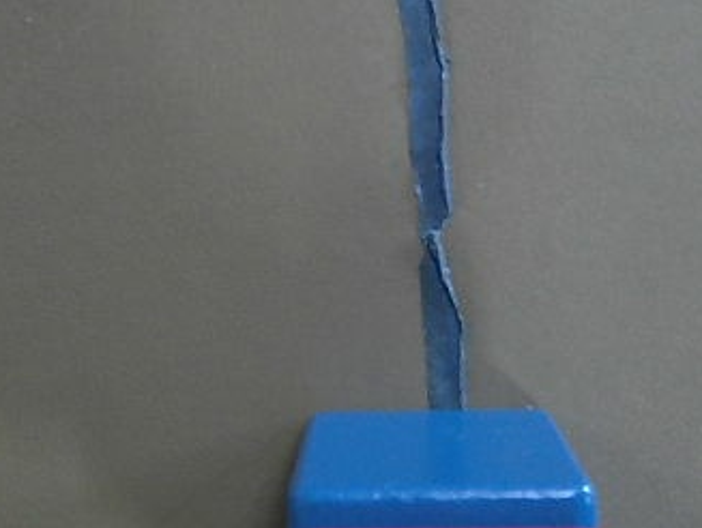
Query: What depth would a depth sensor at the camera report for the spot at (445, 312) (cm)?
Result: approx. 21.0 cm
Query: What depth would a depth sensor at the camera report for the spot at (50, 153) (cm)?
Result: approx. 20.8 cm
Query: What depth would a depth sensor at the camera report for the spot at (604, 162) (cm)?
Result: approx. 20.5 cm
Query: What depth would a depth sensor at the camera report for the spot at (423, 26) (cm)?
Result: approx. 20.2 cm
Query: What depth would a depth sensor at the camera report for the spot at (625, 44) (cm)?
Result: approx. 20.2 cm
